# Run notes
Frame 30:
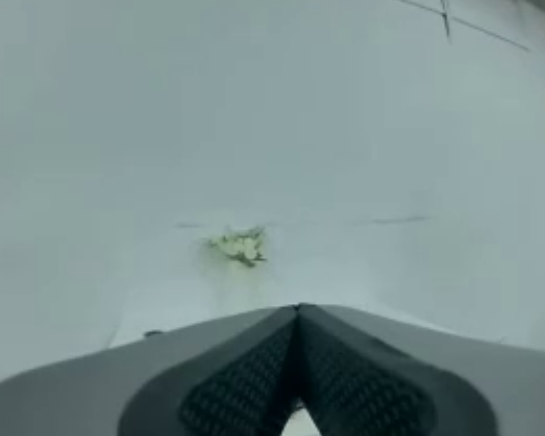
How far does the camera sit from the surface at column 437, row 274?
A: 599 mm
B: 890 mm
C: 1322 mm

C: 1322 mm

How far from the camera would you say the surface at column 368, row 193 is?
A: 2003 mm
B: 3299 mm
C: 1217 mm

C: 1217 mm

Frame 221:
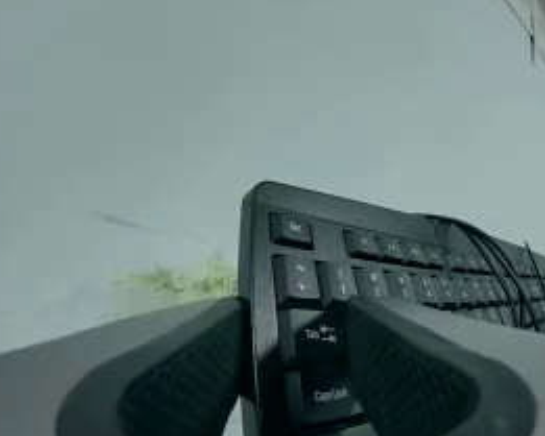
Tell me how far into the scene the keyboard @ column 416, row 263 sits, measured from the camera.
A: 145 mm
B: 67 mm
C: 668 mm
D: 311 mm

A: 145 mm

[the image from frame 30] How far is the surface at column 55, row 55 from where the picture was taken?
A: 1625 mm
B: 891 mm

B: 891 mm

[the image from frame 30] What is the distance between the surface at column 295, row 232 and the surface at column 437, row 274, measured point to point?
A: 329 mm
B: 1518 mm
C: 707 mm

C: 707 mm

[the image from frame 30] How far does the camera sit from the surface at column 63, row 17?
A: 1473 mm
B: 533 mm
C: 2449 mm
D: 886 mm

D: 886 mm

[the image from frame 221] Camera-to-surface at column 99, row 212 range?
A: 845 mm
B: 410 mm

B: 410 mm

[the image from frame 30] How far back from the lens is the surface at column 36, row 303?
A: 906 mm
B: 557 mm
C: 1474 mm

A: 906 mm

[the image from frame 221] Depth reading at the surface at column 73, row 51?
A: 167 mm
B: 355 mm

B: 355 mm

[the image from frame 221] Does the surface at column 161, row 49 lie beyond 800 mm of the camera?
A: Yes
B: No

B: No

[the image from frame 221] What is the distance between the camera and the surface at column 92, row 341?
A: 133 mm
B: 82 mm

B: 82 mm

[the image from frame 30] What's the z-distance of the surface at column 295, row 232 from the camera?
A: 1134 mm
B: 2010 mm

A: 1134 mm

